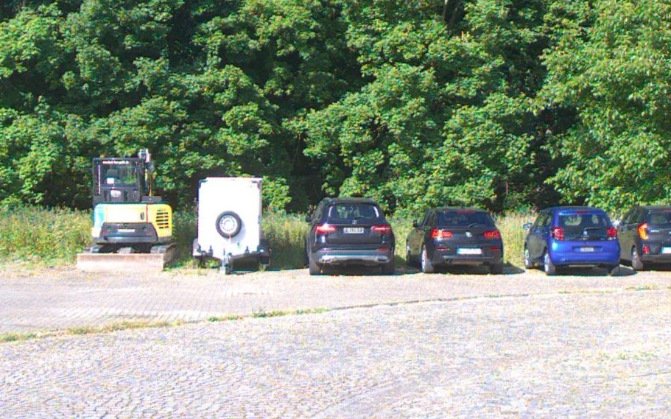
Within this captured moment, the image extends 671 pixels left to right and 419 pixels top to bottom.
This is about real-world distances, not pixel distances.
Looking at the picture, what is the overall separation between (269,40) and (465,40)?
6920mm

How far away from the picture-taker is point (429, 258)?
26322mm

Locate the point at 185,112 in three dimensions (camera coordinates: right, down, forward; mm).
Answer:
(-5218, -3229, 41409)

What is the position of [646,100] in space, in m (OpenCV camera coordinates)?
(9.44, -3.15, 36.24)

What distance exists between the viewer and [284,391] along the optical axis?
32.5 feet

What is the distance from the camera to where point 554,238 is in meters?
26.1

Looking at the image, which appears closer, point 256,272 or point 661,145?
point 256,272

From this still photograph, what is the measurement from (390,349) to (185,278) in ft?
42.1

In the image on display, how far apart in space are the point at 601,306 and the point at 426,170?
2147 cm

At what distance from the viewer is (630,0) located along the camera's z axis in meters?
36.5

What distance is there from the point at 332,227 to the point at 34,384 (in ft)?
50.5

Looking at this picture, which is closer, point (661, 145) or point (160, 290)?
point (160, 290)

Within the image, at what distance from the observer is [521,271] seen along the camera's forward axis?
89.0 ft

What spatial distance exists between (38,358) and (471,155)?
3338 cm

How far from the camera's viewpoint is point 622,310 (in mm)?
17756

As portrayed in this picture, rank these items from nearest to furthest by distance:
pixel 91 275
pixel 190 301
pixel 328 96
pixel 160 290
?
1. pixel 190 301
2. pixel 160 290
3. pixel 91 275
4. pixel 328 96

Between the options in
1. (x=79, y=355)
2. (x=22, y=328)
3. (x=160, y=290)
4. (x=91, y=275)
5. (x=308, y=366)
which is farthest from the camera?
(x=91, y=275)

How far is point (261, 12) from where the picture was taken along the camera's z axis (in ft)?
128

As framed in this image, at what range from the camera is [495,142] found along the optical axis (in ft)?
126

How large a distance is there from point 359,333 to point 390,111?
2468 cm

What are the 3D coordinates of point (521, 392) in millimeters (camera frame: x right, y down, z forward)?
(1520, 1431, 9744)

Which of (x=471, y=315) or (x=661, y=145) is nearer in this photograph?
(x=471, y=315)

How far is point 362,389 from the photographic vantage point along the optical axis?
10156mm
